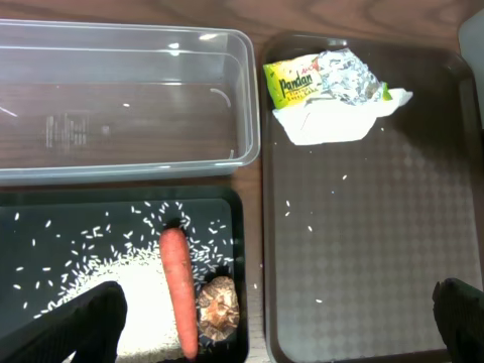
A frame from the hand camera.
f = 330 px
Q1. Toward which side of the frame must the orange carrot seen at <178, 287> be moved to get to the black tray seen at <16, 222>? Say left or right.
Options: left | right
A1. left

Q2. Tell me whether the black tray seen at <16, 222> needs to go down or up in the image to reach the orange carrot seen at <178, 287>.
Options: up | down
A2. down

